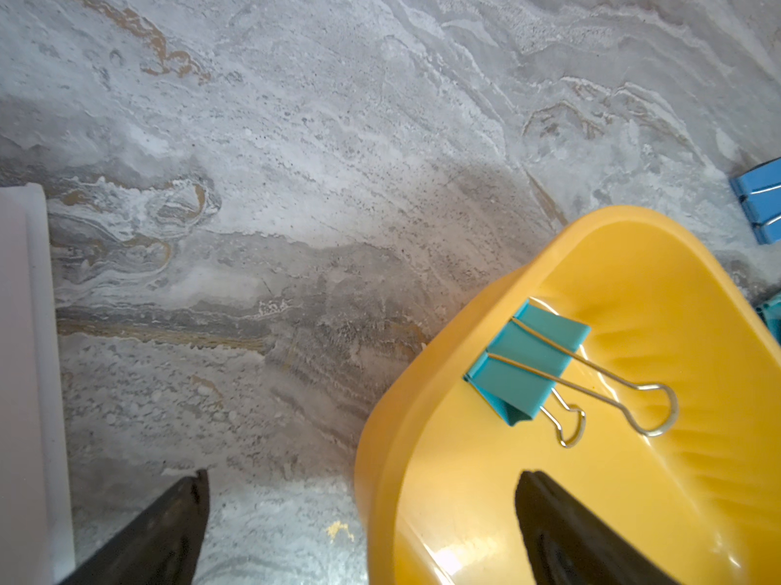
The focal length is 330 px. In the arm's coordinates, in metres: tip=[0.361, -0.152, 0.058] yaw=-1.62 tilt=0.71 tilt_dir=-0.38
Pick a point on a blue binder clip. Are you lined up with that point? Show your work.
Blue binder clip: at (518, 368)
Spot straight below the gripper: (365, 480)
Offset right in the picture ~ 0.073 m
Offset up in the picture ~ 0.029 m
Picture right, in the arm's axes = (cos(yaw), sin(yaw)) = (cos(-1.62), sin(-1.62)) = (-0.049, -0.999)
Picture up, in the arm's axes = (-sin(yaw), cos(yaw)) = (0.999, -0.049)
Move = offset right * picture right + offset up * picture up = 0.073 * (-0.049, -0.999) + 0.029 * (0.999, -0.049) = (0.025, -0.074) m
Goal = tip + move = (0.361, -0.152) + (0.025, -0.074) = (0.386, -0.226) m
Distance to move = sqrt(0.025**2 + (-0.074)**2) = 0.078 m
Lined up (within 0.02 m)? 0.078 >= 0.02, so no
